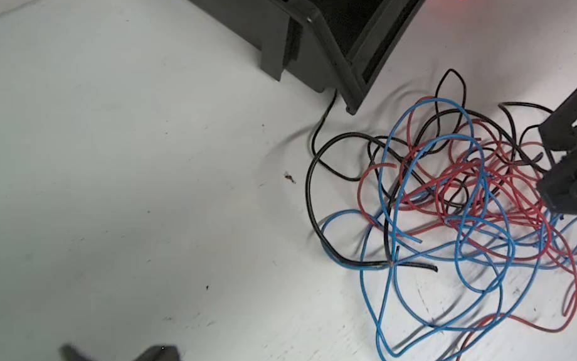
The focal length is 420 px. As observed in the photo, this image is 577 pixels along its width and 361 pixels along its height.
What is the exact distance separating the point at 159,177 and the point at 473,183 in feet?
0.611

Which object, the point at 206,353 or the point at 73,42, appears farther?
the point at 73,42

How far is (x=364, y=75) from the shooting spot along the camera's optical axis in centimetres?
23.7

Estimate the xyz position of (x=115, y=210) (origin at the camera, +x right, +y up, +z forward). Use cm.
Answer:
(-8.4, -1.2, 24.3)

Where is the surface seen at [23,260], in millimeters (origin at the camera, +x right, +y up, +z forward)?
(-118, -32, 236)

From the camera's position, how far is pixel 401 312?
0.243m

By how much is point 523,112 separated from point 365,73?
133 mm

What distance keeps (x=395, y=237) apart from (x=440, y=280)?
3.7cm

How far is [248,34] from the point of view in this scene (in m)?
0.260

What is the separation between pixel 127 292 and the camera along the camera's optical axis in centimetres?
23.6

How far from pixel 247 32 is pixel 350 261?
14.0cm

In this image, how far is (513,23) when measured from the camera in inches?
11.61

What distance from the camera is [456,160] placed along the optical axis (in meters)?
0.264

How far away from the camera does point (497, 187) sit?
25.7 cm

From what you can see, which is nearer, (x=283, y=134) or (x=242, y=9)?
(x=242, y=9)

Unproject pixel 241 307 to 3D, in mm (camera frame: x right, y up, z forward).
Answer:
(-21, -59, 238)

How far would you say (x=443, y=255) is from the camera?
9.90 inches

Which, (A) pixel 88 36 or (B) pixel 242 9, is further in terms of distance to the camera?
(A) pixel 88 36

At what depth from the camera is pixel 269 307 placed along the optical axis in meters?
0.239

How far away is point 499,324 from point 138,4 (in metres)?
0.282

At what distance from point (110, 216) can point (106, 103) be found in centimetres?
5.8
